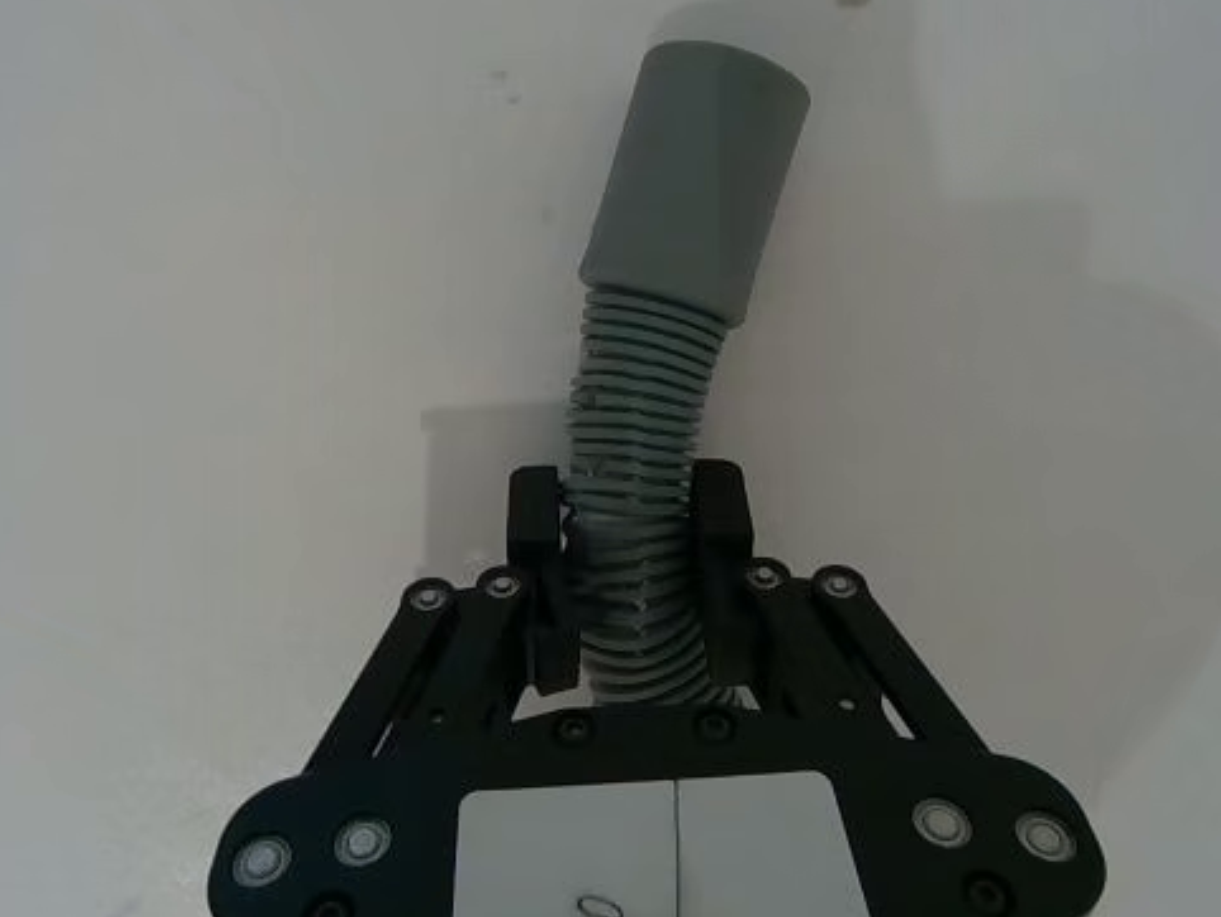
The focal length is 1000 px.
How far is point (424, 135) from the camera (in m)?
0.159
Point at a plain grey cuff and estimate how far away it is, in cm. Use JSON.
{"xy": [697, 168], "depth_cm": 14.4}
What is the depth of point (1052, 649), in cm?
16.2
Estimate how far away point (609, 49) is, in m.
0.157
